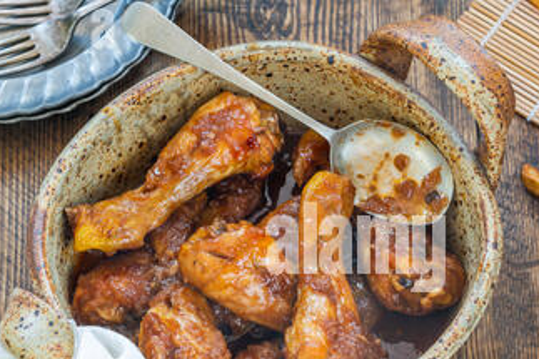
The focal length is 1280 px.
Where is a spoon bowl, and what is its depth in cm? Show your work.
Position in the image: (392, 171)
Endpoints: (336, 132), (448, 206)
Size in the image = √((448 - 336)² + (206 - 132)²) = 134 px
Actual size ≈ 7.3 cm
Depth = focal length × actual size / size in the image = 1280 × 7.3 / 134 = 69.7 cm
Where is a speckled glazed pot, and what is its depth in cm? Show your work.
Position in the image: (329, 104)
Endpoints: (35, 278), (509, 121)
Size in the image = √((509 - 35)² + (278 - 121)²) = 499 px
Actual size ≈ 26.0 cm
Depth = focal length × actual size / size in the image = 1280 × 26.0 / 499 = 66.7 cm
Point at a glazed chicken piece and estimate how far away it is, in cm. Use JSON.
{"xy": [327, 316], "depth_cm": 65.2}
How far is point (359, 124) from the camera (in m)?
0.698
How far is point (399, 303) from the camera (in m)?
0.687
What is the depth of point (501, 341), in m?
0.738
